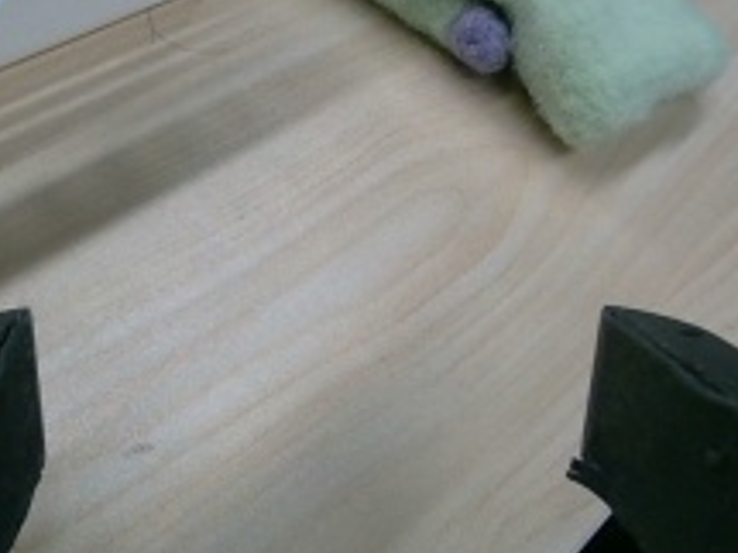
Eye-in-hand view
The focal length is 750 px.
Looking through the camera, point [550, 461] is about 5.4in away.
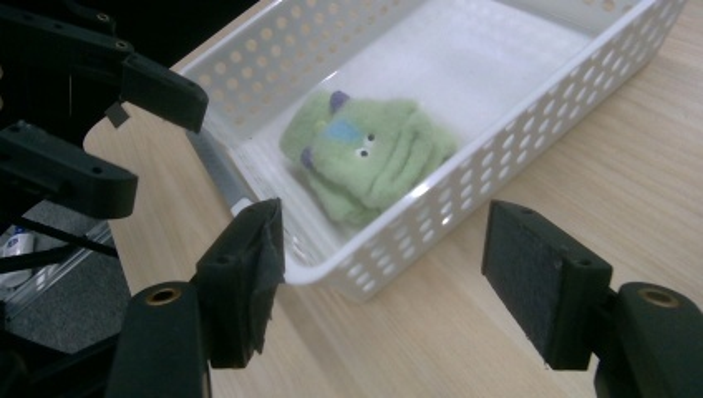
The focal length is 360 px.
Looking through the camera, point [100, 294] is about 45.5in away.
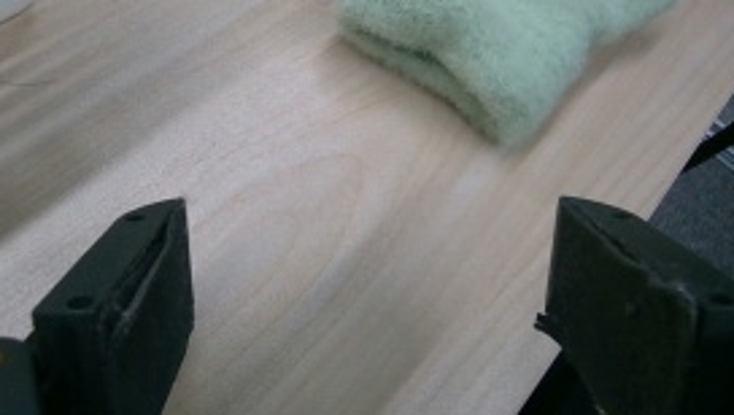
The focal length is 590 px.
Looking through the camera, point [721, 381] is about 2.7in away.
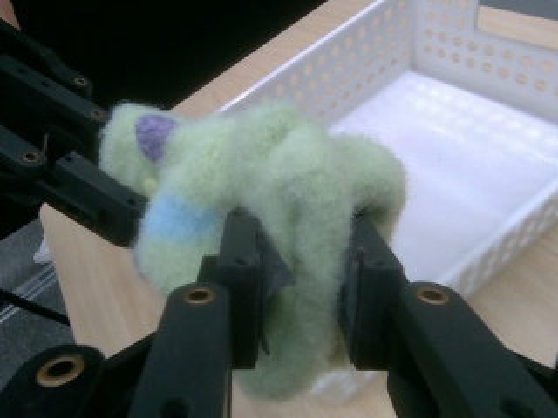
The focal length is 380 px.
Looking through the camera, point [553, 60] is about 10.9in away.
